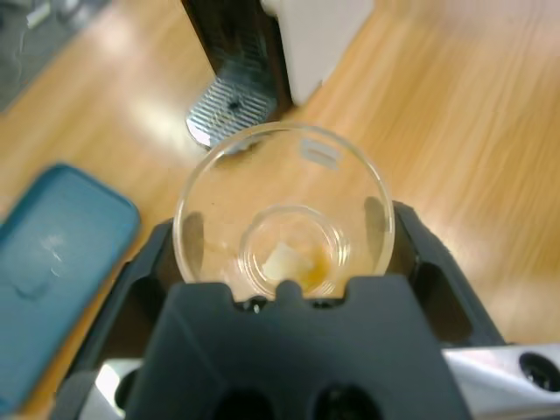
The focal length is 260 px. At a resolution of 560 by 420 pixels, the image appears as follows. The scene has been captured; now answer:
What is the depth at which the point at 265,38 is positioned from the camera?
209 mm

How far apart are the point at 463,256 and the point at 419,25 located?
277 millimetres

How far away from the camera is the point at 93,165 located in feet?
1.018

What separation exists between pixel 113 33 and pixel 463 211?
21.25 inches

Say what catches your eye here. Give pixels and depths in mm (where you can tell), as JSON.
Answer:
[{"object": "teal tray", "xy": [52, 263], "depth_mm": 271}, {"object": "clear glass", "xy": [282, 215]}]

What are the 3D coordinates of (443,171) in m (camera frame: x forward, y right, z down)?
(0.238, 0.145, -0.051)

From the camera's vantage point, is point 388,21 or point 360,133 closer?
point 360,133

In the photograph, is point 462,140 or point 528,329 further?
point 462,140

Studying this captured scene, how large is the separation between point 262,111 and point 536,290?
0.281 m

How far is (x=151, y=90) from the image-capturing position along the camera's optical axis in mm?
338

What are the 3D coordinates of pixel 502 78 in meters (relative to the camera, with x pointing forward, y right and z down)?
(0.261, 0.223, -0.153)

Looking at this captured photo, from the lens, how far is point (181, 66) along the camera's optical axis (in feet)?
1.130

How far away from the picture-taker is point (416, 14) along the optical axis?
309 millimetres

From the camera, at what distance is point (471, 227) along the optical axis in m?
0.218

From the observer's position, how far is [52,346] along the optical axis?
0.760 feet

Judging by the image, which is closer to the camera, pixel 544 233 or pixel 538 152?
pixel 544 233

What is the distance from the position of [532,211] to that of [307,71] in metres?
0.239

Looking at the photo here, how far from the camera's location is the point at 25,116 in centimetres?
36.4
